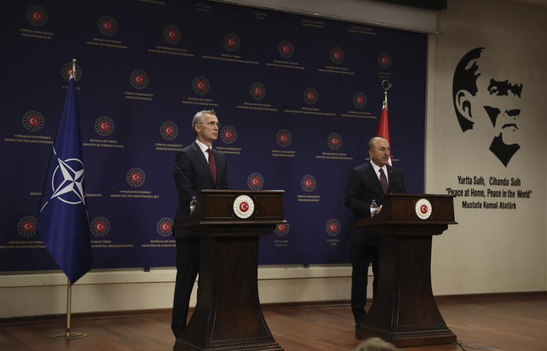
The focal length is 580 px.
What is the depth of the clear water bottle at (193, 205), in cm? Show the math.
Opposite edges: (195, 196), (190, 213)
Real size ~ 12.5 cm
Apparent size = sqrt((195 - 190)**2 + (213 - 196)**2) = 18 px
Depth = focal length * real size / apparent size = 580 * 12.5 / 18 = 402.8 cm
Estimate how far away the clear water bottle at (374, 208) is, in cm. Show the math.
Opposite edges: (373, 199), (373, 217)
Real size ~ 14.8 cm
Apparent size = 217 - 199 = 18 px
Depth = focal length * real size / apparent size = 580 * 14.8 / 18 = 476.9 cm
